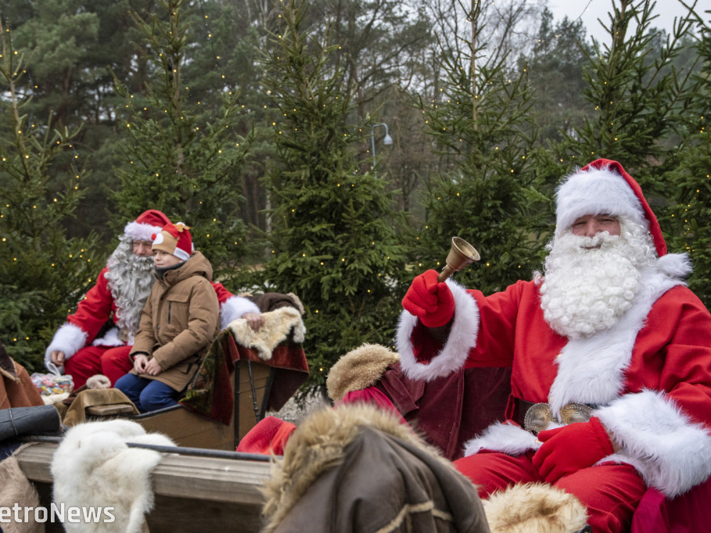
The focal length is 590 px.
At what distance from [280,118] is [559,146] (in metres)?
3.65

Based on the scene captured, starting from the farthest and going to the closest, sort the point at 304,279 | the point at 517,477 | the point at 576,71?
the point at 576,71, the point at 304,279, the point at 517,477

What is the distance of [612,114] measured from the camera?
19.3 ft

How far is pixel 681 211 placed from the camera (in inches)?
216

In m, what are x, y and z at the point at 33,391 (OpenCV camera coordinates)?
(-1.92, 0.75, 3.52)

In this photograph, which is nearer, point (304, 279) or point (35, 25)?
point (304, 279)

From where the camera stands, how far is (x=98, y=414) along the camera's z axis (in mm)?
3437

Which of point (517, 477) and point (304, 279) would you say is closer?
point (517, 477)

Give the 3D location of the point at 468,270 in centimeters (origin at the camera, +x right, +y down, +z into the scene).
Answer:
(119, 5, 625)

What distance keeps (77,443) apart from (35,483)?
1.16 feet

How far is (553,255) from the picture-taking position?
3.20 m

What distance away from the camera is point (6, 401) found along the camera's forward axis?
10.5ft

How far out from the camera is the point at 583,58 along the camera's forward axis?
2174 cm

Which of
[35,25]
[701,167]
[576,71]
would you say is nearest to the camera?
[701,167]

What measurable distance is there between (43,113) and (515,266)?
1829cm

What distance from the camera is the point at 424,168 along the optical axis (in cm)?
1989

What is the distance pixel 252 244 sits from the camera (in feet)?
24.6

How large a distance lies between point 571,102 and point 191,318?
2203 cm

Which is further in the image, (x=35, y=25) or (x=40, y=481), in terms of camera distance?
(x=35, y=25)

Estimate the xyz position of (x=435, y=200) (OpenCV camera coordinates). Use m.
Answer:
(0.85, -0.70, 6.34)

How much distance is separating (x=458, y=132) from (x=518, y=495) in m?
4.98

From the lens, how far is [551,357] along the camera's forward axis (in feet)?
9.49

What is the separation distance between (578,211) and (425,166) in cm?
1608
